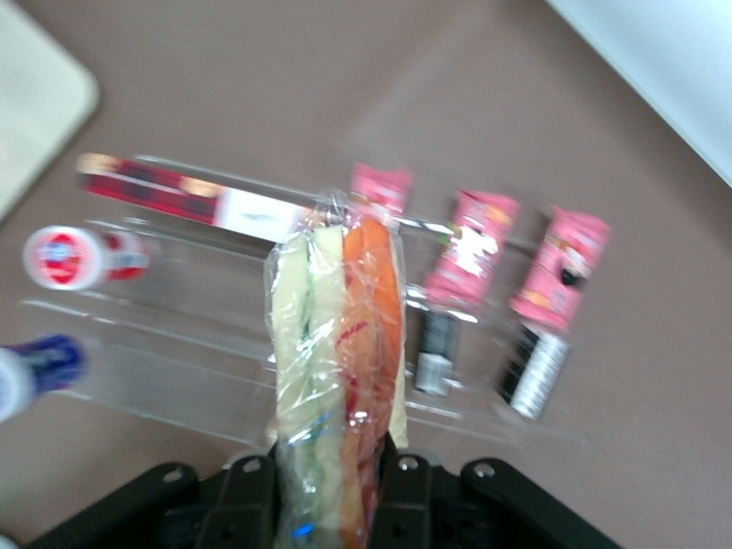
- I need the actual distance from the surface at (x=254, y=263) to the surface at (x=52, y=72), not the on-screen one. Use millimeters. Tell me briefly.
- About 340 mm.
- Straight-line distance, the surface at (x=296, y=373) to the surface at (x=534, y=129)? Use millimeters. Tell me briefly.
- Looks like 472 mm.
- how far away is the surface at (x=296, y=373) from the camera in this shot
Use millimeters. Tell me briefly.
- Somewhere near 145 mm.
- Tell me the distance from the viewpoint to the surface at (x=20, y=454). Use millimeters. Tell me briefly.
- Roughly 563 mm.
